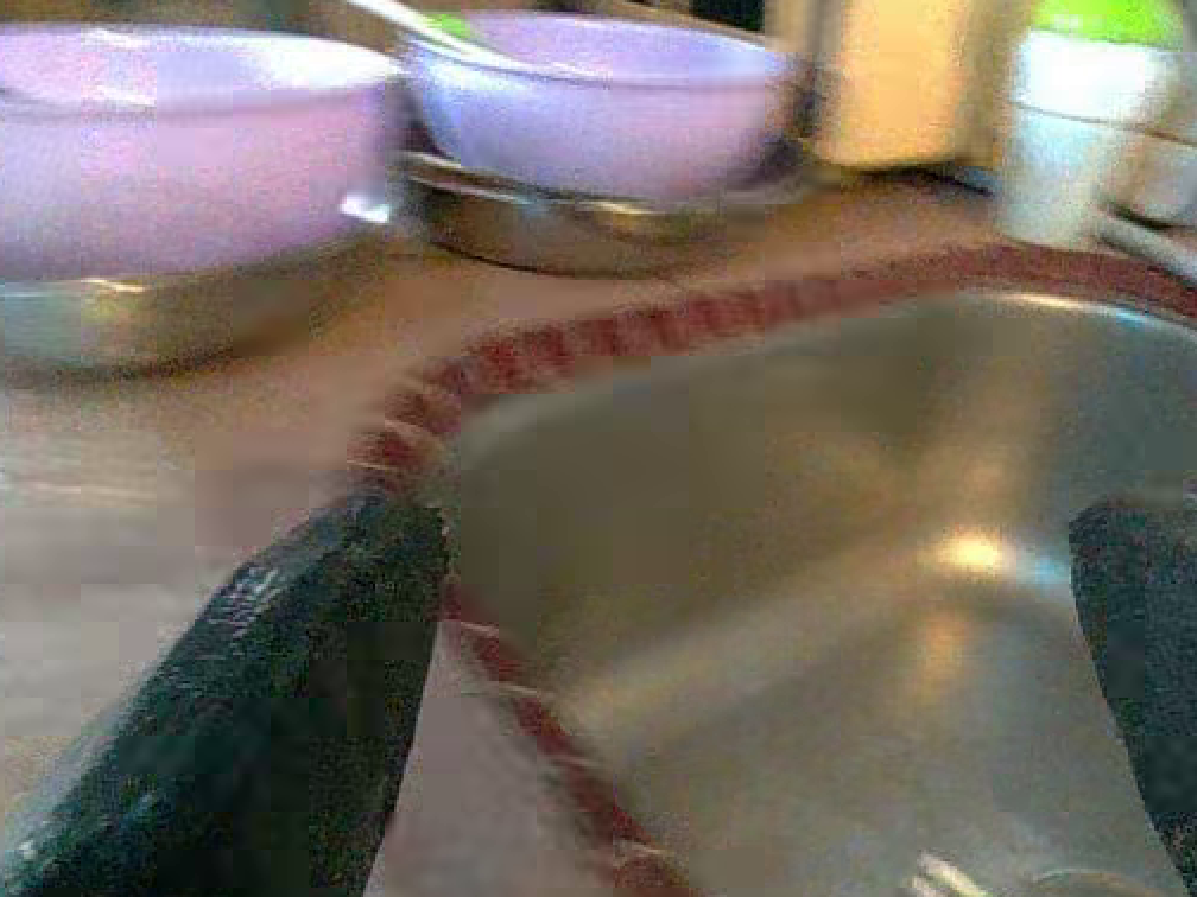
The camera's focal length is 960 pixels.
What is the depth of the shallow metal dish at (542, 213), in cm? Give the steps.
Real span ≈ 12.1 cm
Edge pixels: (419, 213), (768, 213)
Apparent span = 768 − 419 = 349 px
Depth = focal length × real span ÷ apparent span = 960 × 12.1 ÷ 349 = 33.3 cm
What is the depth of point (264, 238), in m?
0.244
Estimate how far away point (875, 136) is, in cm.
41.2
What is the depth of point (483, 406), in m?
0.270
